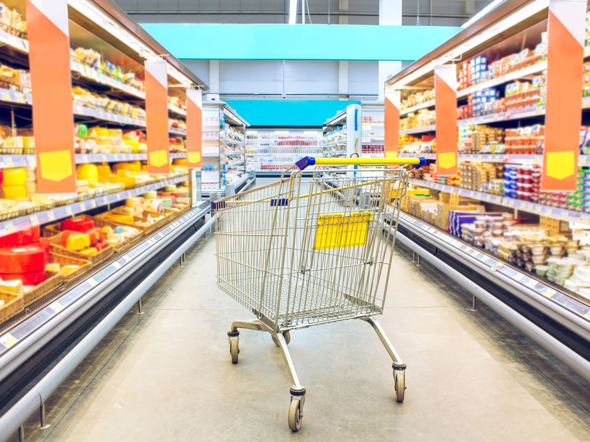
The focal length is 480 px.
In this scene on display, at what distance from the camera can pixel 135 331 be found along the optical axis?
3.22 m

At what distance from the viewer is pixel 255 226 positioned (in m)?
2.67

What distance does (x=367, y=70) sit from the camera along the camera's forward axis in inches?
771

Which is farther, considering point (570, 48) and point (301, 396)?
point (570, 48)

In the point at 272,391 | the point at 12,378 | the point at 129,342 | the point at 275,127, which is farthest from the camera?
the point at 275,127

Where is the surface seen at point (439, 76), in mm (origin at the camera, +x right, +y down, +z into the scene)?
(1270, -1272, 4183)

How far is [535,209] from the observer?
3.20 metres

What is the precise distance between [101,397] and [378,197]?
1.67m

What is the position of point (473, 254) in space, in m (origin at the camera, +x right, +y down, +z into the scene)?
(1.33, 0.25, 3.56)

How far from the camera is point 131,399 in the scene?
2.31 meters

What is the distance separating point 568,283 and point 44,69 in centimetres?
301

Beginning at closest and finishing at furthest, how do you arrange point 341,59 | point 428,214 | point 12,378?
point 12,378, point 428,214, point 341,59

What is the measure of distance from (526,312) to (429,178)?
3.19 meters

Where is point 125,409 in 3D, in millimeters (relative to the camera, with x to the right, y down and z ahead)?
(-781, 870, 2219)

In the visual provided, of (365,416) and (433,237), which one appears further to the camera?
(433,237)

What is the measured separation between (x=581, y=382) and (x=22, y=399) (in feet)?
8.39

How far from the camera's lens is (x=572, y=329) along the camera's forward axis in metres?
2.23

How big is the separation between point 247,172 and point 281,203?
13.4 metres

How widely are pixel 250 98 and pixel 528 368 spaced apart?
18305mm

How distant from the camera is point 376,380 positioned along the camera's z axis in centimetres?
251

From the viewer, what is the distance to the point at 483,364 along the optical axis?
2.66 metres

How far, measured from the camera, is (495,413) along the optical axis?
7.08ft

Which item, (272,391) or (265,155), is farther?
(265,155)
